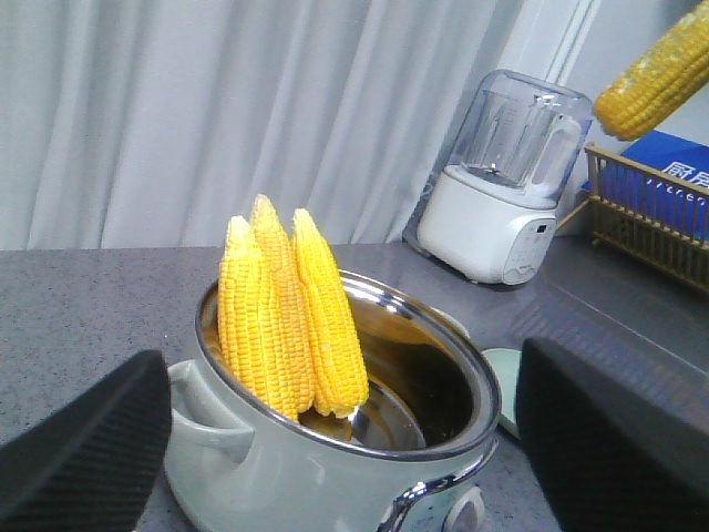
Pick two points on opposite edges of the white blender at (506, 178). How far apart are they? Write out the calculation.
Actual size ≈ 20.5 cm
Edge pixels: (451, 157), (557, 199)
Apparent size = √((557 − 451)² + (199 − 157)²) = 114 px
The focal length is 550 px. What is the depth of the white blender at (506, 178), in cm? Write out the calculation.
Depth = focal length × actual size ÷ apparent size = 550 × 20.5 ÷ 114 = 98.9 cm
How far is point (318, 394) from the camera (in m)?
0.436
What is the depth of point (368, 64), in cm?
82.8
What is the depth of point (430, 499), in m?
0.331
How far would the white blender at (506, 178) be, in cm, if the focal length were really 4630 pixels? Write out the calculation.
Depth = focal length × actual size ÷ apparent size = 4630 × 20.5 ÷ 114 = 832.6 cm
